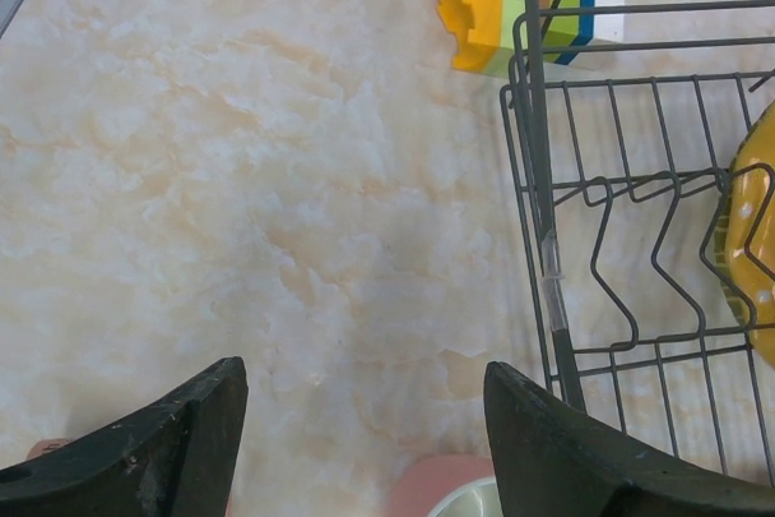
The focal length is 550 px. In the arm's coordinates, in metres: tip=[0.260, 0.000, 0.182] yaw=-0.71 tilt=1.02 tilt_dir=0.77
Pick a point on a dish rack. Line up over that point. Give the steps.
Dish rack: pixel (623, 142)
Where the gripper would land: (315, 382)
Offset right in the picture ~ 0.194 m
Offset up in the picture ~ 0.153 m
Picture right, in the arm's axes = (cos(yaw), sin(yaw)) = (cos(-0.71), sin(-0.71)) = (0.758, -0.652)
Picture up, in the arm's axes = (-sin(yaw), cos(yaw)) = (0.652, 0.758)
Move = offset right * picture right + offset up * picture up = 0.194 * (0.758, -0.652) + 0.153 * (0.652, 0.758) = (0.247, -0.011) m
Target = tip + move = (0.260, 0.000) + (0.247, -0.011) = (0.507, -0.011) m
Distance to move = sqrt(0.247**2 + (-0.011)**2) = 0.247 m
Lined up to begin with (within 0.02 m)? 0.247 >= 0.02, so no
